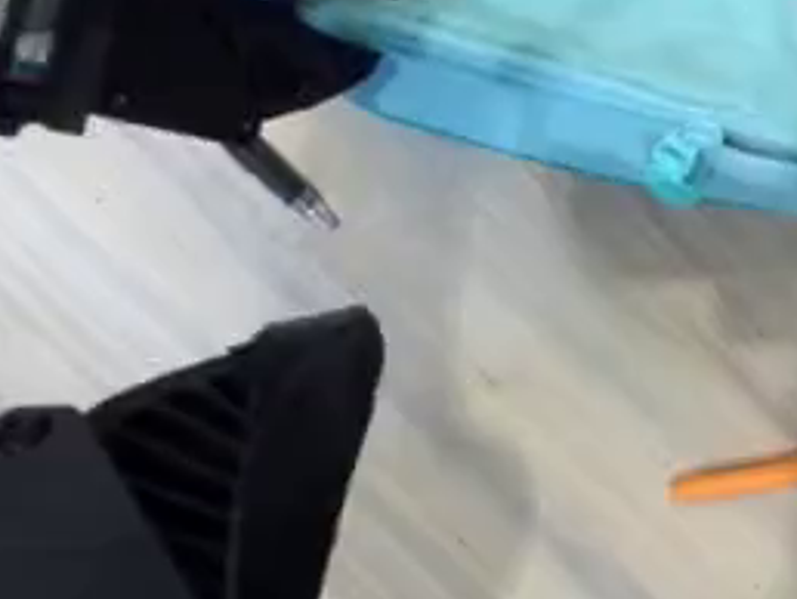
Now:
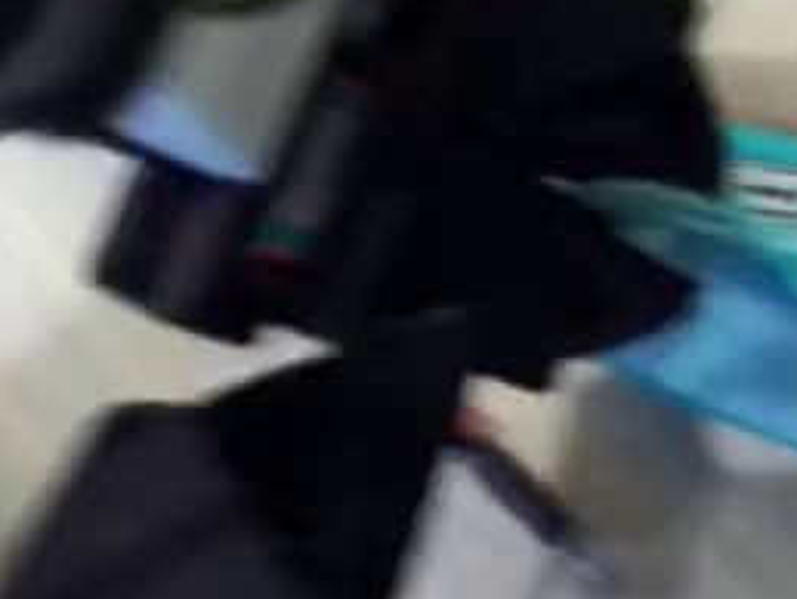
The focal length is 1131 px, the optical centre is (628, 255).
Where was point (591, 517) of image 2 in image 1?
[319, 185]
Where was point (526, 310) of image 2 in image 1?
[210, 75]
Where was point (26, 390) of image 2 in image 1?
out of view
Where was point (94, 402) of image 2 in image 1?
out of view
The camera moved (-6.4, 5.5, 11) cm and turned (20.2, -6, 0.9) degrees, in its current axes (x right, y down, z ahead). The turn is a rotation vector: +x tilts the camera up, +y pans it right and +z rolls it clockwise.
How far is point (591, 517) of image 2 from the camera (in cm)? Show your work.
In image 1: (319, 185)
Lens distortion: small
With the camera's turn undone = (319, 185) rotated by (-20.2, 6, -0.9) degrees = (436, 595)
Disparity in x = 436 − 591 = -155 px
Pixels from centre = 436 − 628 = -192 px
Depth = (focal length × move right − pixels from centre × move ahead) / disparity = (1131 × (-6.4) − (-192) × 11) / (-155) = (-7238.4 − (-2112)) / (-155) = -5126.4 / (-155) = 33.1 cm
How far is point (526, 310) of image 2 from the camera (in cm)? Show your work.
In image 1: (210, 75)
Lens distortion: small
With the camera's turn undone = (210, 75) rotated by (-20.2, 6, -0.9) degrees = (339, 483)
Disparity in x = 339 − 526 = -187 px
Pixels from centre = 339 − 628 = -289 px
Depth = (focal length × move right − pixels from centre × move ahead) / disparity = (1131 × (-6.4) − (-289) × 11) / (-187) = (-7238.4 − (-3179)) / (-187) = -4059.4 / (-187) = 21.7 cm
